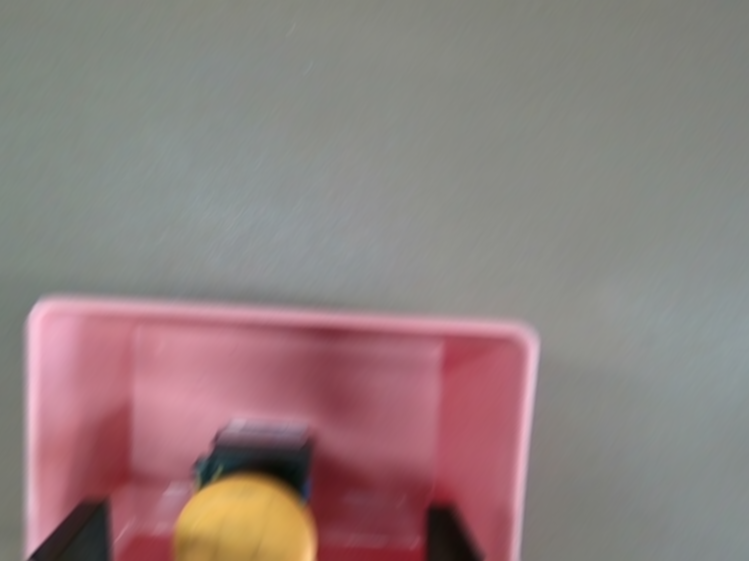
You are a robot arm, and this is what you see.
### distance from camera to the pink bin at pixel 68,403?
169 millimetres.

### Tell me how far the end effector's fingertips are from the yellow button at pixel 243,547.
Distance is 21 millimetres.

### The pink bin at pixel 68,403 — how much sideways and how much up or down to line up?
That's 65 millimetres to the left and 33 millimetres up.

